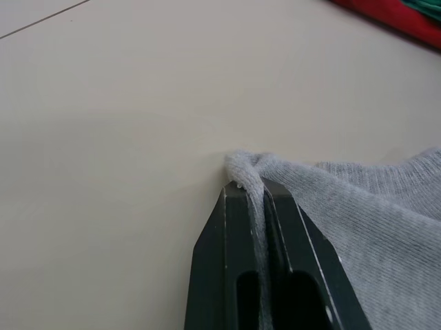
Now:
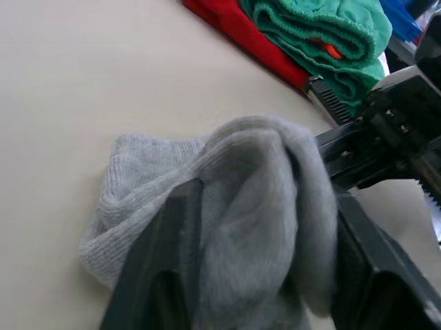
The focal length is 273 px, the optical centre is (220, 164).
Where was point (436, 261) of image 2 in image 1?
out of view
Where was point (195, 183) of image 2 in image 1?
moved
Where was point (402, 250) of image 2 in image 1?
on the gripper
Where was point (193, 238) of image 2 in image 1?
on the gripper
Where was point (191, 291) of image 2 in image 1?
on the gripper
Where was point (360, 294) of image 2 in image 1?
on the gripper
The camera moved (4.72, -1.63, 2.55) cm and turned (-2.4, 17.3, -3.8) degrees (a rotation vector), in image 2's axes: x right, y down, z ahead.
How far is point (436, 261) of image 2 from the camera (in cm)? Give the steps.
In image 1: out of view, so can't triangulate
Estimated depth ~ 19.0 cm
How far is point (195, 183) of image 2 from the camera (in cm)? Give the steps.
In image 1: it moved, so can't triangulate
Estimated depth ~ 8.7 cm
